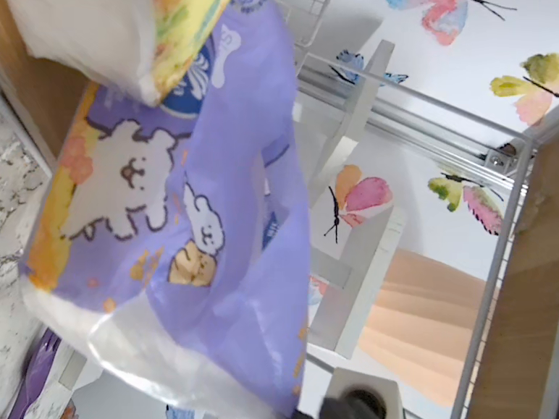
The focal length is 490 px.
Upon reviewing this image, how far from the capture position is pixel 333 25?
653 millimetres

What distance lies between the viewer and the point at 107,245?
0.374 ft

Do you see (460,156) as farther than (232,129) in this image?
Yes

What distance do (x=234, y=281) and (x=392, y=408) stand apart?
0.151 meters

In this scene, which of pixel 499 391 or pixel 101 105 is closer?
pixel 101 105

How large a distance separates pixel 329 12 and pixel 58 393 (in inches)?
20.61

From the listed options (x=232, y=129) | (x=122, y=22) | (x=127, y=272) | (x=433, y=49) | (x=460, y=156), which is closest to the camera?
(x=122, y=22)

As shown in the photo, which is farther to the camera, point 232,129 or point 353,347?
point 353,347

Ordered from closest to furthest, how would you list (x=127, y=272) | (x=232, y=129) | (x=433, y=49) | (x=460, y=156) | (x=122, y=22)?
1. (x=122, y=22)
2. (x=127, y=272)
3. (x=232, y=129)
4. (x=433, y=49)
5. (x=460, y=156)

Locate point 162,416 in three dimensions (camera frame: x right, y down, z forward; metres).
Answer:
(-0.154, 0.249, 0.646)

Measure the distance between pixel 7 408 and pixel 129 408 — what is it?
321 mm

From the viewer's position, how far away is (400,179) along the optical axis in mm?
783

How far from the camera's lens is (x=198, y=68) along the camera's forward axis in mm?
133

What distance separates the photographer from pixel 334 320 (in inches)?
22.09

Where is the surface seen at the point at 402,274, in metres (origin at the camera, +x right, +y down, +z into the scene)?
(0.118, 0.060, 0.591)

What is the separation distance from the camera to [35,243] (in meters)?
0.114

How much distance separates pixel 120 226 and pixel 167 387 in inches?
1.66

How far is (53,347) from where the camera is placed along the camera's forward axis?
0.369 metres

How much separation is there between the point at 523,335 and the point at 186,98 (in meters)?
0.252

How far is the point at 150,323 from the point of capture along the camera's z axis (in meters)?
0.120

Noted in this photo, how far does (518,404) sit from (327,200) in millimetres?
473

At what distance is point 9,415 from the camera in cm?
34.0

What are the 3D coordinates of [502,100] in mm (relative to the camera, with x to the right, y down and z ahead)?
(252, -128, 686)
